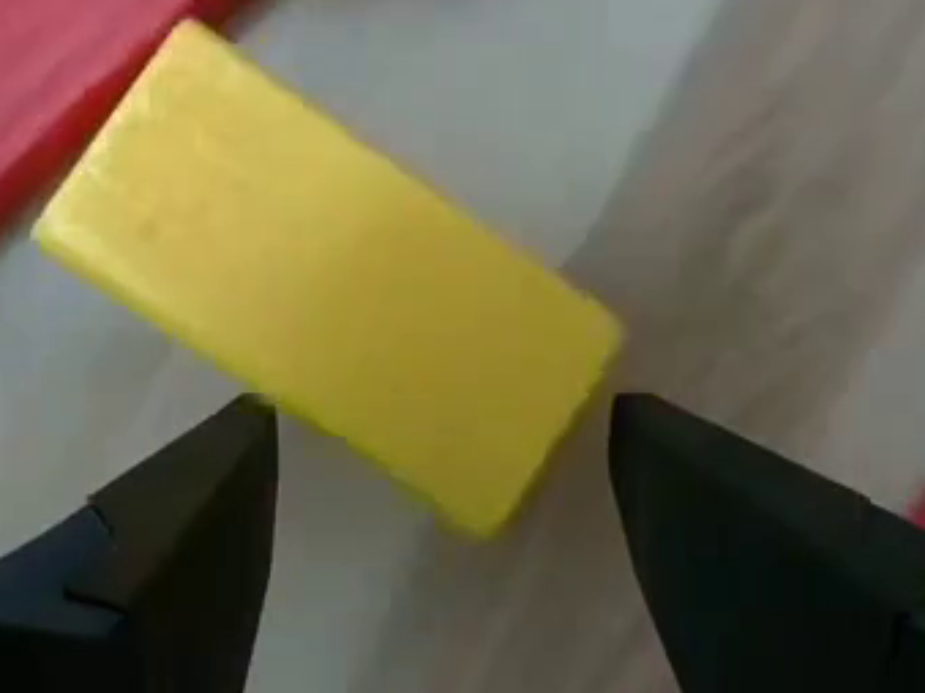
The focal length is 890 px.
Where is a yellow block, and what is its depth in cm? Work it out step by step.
Location: (323, 274)
Endpoints: (105, 125), (557, 441)
Size in pixels = √((557 - 105)² + (441 - 125)²) = 552 px
True size ≈ 5.9 cm
Distance from the camera = focal length · true size / size in pixels = 890 · 5.9 / 552 = 9.5 cm
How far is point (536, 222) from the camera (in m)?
0.13
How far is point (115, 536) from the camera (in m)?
0.07
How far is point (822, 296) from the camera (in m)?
0.13
